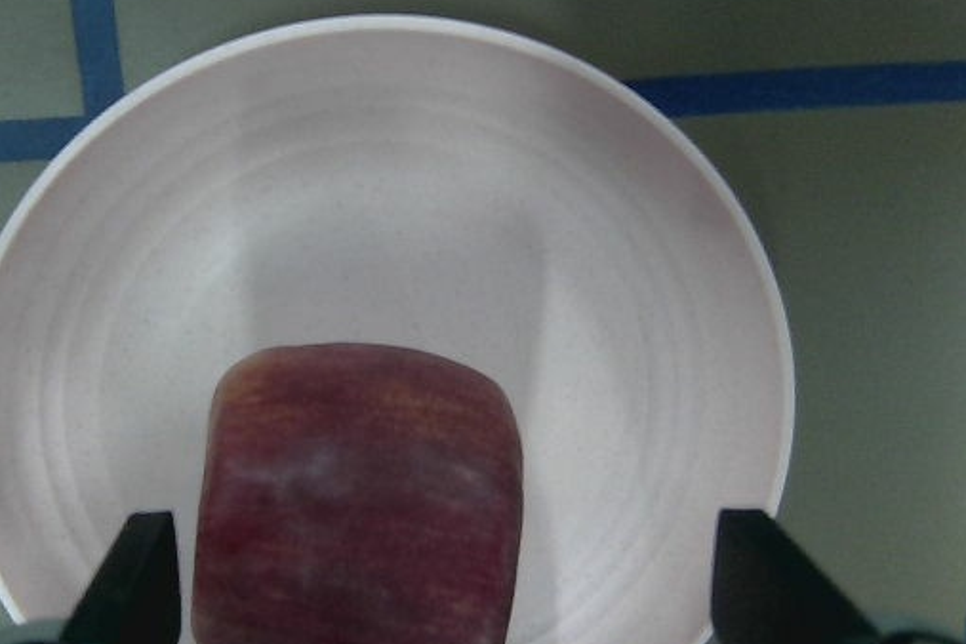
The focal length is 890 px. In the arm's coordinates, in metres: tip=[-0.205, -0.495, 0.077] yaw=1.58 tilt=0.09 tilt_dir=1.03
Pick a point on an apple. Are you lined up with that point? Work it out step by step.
Apple: at (355, 551)
Going straight down, the gripper lands at: (443, 534)
Gap right in the image ~ -0.016 m
Gap up in the image ~ -0.002 m
Image right, in the arm's axes = (cos(yaw), sin(yaw)) = (cos(1.58), sin(1.58)) = (-0.009, 1.000)
Image up, in the arm's axes = (-sin(yaw), cos(yaw)) = (-1.000, -0.009)
Move = gap right * image right + gap up * image up = -0.016 * (-0.009, 1.000) + (-0.002) * (-1.000, -0.009) = (0.002, -0.016) m
New position = tip + move = (-0.205, -0.495) + (0.002, -0.016) = (-0.203, -0.511) m
Length of the move = sqrt(0.002**2 + (-0.016)**2) = 0.016 m
Lined up (within 0.02 m)? 0.016 < 0.02, so yes
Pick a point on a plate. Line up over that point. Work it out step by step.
Plate: at (383, 189)
Going straight down, the gripper lands at: (443, 534)
Gap right in the image ~ -0.006 m
Gap up in the image ~ 0.054 m
Image right, in the arm's axes = (cos(yaw), sin(yaw)) = (cos(1.58), sin(1.58)) = (-0.009, 1.000)
Image up, in the arm's axes = (-sin(yaw), cos(yaw)) = (-1.000, -0.009)
Move = gap right * image right + gap up * image up = -0.006 * (-0.009, 1.000) + 0.054 * (-1.000, -0.009) = (-0.054, -0.006) m
New position = tip + move = (-0.205, -0.495) + (-0.054, -0.006) = (-0.259, -0.501) m
Length of the move = sqrt((-0.054)**2 + (-0.006)**2) = 0.054 m
Lined up before the move (within 0.02 m)? 0.054 >= 0.02, so no
